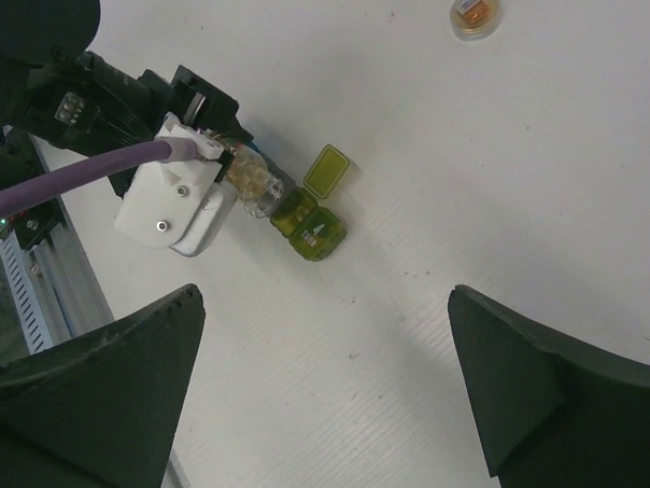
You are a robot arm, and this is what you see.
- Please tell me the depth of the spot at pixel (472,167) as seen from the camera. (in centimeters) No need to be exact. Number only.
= 32
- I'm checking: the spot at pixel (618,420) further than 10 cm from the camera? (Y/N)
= N
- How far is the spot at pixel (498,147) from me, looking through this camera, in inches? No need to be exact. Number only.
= 12
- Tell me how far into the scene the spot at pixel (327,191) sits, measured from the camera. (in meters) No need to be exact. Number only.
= 0.34
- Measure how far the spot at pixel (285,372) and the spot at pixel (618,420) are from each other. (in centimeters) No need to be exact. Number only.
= 30
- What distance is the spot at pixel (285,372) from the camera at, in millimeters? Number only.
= 345
